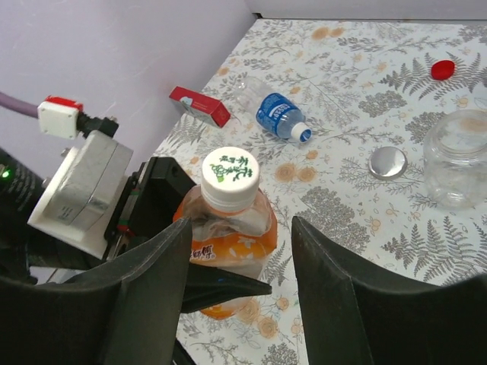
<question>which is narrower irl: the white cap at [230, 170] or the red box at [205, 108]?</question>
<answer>The white cap.</answer>
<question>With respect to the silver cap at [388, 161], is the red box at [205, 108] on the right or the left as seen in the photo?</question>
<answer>Left.</answer>
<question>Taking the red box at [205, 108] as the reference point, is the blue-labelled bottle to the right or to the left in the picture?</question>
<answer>Right.</answer>
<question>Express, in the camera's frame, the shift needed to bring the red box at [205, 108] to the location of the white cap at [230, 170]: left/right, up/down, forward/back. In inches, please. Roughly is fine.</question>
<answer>Right 3 inches, down 6 inches, back 20 inches.</answer>
